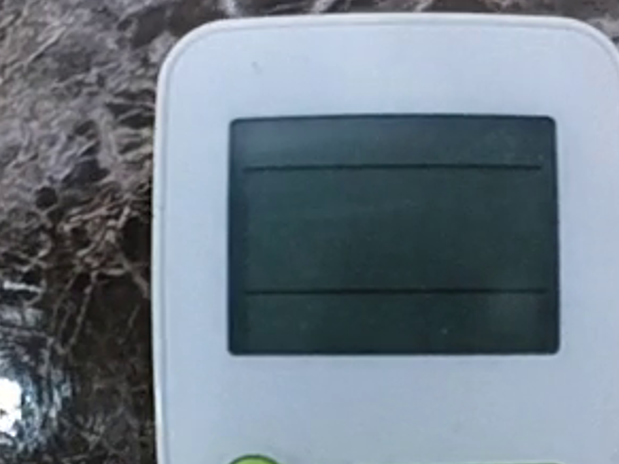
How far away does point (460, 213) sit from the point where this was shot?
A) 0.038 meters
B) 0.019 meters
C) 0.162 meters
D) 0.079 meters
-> D)
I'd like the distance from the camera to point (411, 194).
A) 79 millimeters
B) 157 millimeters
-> A)
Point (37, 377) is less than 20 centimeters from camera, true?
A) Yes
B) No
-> A)
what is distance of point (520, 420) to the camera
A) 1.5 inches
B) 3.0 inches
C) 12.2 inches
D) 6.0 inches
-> B)
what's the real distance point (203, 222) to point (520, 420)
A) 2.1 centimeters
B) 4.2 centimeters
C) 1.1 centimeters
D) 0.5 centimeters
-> B)
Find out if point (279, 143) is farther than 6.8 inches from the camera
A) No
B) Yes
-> A)
